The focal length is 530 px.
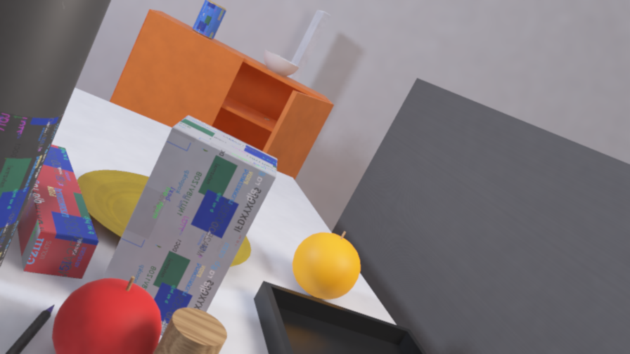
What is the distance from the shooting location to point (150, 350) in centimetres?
34.6

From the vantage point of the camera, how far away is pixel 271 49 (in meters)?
2.619

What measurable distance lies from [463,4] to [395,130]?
1750mm

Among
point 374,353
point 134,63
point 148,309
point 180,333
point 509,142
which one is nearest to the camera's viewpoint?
point 180,333

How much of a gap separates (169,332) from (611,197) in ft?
1.916

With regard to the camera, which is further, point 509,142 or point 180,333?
point 509,142

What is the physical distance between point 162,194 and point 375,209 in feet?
2.550

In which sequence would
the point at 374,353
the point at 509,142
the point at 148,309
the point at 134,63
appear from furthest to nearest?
the point at 134,63 > the point at 509,142 > the point at 374,353 > the point at 148,309

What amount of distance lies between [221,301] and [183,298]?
107 millimetres

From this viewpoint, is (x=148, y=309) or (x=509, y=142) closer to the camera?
(x=148, y=309)

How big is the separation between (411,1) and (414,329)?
6.853ft

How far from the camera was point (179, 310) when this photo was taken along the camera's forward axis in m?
0.336

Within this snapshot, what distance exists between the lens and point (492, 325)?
0.757 metres

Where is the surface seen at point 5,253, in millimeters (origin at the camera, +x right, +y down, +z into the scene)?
(-192, 47, 329)

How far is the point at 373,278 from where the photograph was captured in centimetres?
105.0

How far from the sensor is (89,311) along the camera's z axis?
12.85 inches

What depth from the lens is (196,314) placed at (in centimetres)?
34.1

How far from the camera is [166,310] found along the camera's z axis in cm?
42.3

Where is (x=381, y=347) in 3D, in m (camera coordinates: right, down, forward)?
(0.075, 0.193, 0.599)

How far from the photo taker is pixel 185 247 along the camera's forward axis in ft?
1.347

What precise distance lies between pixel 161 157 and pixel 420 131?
0.780 metres

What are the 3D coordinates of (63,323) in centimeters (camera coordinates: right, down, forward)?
(-15.5, 9.1, 32.8)

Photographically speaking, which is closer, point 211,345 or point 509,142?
point 211,345
